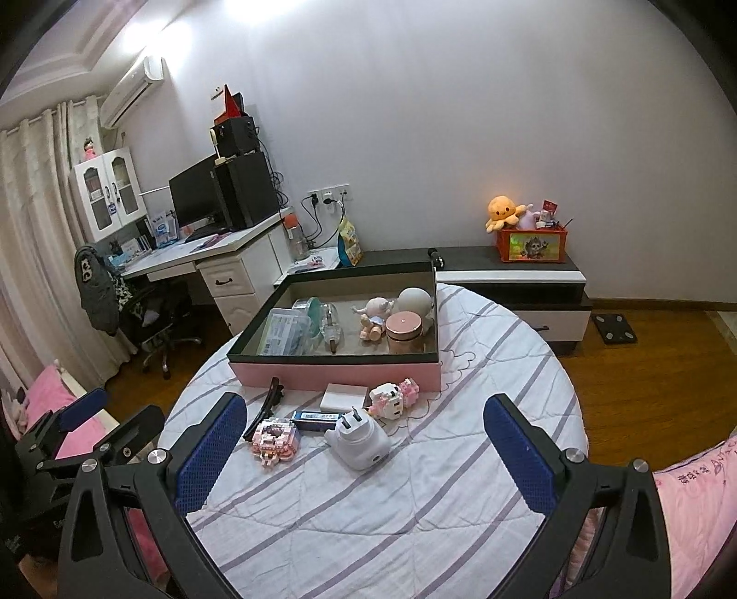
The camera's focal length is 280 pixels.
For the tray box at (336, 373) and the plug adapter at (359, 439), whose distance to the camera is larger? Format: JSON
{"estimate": "tray box"}
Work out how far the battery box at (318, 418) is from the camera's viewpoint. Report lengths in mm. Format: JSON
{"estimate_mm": 294}
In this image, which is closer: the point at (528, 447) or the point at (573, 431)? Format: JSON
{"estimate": "point at (528, 447)"}
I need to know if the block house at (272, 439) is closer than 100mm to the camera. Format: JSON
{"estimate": false}
